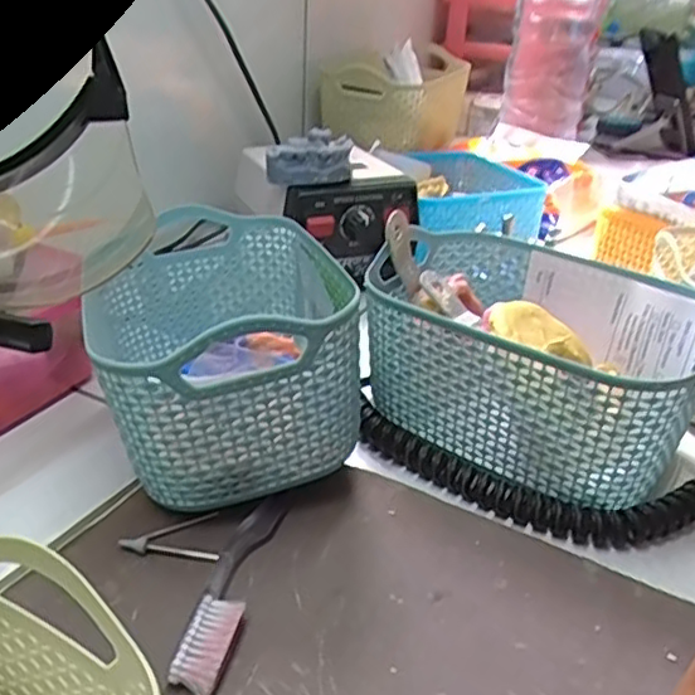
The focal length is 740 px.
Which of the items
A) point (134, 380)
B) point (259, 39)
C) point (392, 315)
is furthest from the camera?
point (259, 39)

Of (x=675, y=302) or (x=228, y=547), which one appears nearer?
(x=228, y=547)

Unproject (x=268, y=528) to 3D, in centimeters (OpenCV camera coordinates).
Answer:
(-3.5, 7.9, 32.4)

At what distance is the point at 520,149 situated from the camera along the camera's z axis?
707 millimetres

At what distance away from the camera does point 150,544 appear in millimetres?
311

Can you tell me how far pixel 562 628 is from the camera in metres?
0.29

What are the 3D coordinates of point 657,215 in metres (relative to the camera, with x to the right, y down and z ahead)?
(0.224, -0.095, 0.532)

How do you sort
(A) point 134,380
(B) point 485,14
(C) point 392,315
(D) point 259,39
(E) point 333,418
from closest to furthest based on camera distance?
(A) point 134,380
(E) point 333,418
(C) point 392,315
(D) point 259,39
(B) point 485,14

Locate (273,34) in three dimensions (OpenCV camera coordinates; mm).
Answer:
(-71, -303, 714)

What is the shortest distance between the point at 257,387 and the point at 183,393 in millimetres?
29

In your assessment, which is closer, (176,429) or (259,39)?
(176,429)

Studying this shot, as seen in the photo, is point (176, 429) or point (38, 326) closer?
point (176, 429)

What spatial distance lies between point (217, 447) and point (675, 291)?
24.4 cm

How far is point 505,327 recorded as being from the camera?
358 millimetres

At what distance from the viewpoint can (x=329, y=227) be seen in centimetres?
51.9

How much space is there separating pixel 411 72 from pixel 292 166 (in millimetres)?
277

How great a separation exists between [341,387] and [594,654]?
14.2 cm

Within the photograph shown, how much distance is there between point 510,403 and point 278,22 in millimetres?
523

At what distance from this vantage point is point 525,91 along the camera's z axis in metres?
0.77

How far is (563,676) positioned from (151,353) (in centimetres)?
28.2

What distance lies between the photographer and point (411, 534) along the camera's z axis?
1.077ft

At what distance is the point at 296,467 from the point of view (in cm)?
32.3

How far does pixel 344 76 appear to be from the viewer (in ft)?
2.23
